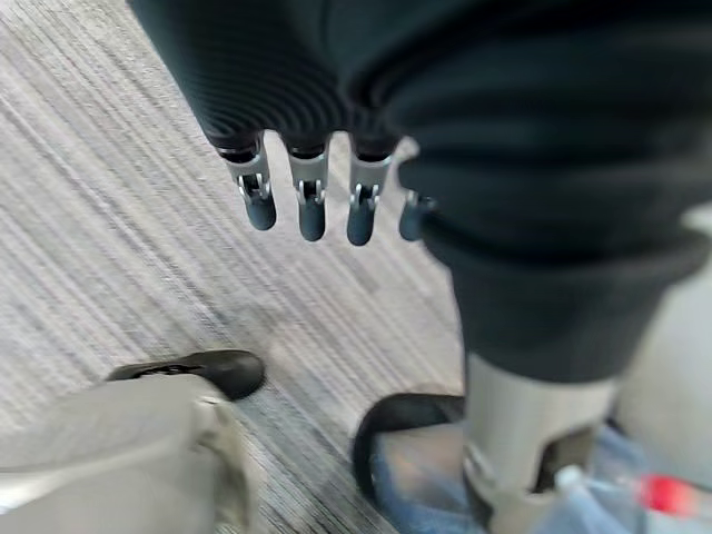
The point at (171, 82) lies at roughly 449 mm from the camera.
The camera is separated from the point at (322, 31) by 61 mm.
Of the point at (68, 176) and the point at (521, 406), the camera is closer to the point at (521, 406).
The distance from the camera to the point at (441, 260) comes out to 76 mm.
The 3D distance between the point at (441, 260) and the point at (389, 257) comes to 443 mm.
